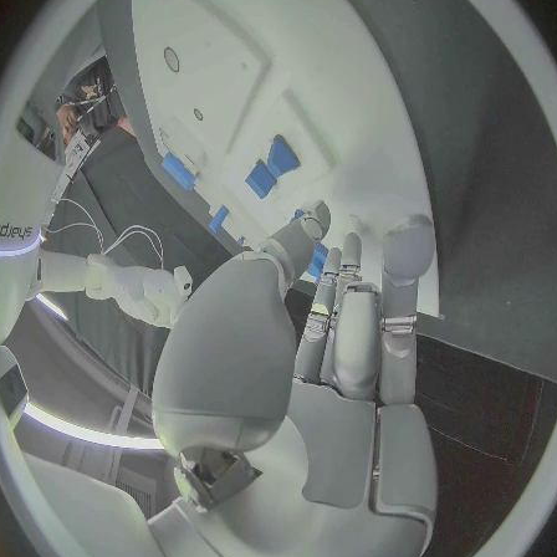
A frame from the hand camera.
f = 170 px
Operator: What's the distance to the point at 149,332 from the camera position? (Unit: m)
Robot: 1.169 m.
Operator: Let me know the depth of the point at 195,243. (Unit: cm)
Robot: 127.5 cm.
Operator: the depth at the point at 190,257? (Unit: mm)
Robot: 1252 mm.
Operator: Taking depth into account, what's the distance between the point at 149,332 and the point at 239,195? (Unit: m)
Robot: 1.463 m.
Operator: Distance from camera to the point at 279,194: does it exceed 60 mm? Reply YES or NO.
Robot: YES.
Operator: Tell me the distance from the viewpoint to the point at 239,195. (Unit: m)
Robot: 0.232 m.
